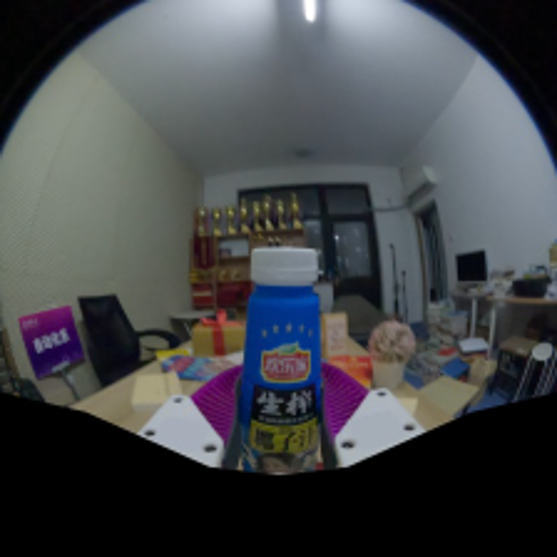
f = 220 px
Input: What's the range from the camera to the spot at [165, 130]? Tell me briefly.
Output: Depth: 2.02 metres.
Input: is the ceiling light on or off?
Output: On
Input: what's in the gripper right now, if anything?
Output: A blue bottle with a white cap
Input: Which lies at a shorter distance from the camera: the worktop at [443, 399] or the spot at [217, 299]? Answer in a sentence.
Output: It looks like the worktop at [443, 399] is nearer.
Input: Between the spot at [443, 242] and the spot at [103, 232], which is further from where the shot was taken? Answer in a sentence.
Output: I'd go with the spot at [443, 242].
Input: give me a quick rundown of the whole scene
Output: It's a cluttered office-type room seen through a fisheye lens, with a table covered in assorted items up front. A black office chair and a purple sign are on the left, and shelves of gold trophies stand near the back by dark-framed windows. On the right there's a desk with a monitor, lots of clutter around it, and an air conditioner up on the wall.
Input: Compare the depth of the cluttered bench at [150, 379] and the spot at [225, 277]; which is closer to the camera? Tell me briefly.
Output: Going with the cluttered bench at [150, 379].
